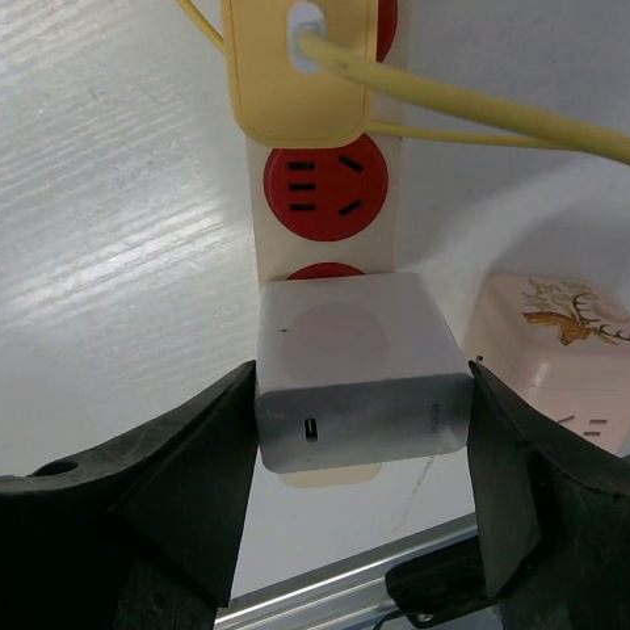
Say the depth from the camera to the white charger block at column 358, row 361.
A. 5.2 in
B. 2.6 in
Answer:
A
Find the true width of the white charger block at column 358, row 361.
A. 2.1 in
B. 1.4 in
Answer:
A
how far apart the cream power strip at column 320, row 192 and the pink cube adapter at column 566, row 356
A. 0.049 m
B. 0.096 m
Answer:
B
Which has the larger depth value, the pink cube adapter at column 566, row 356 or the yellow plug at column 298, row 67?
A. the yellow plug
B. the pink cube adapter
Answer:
B
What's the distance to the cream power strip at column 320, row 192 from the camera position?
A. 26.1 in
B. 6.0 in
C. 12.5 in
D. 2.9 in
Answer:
B
